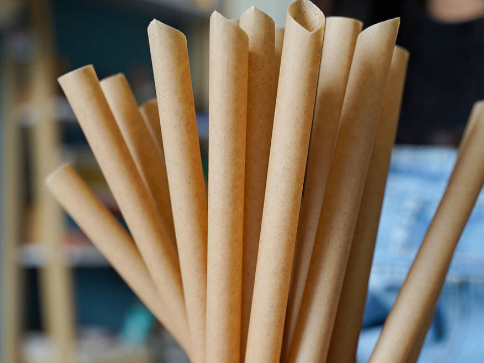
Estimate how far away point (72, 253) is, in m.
1.235
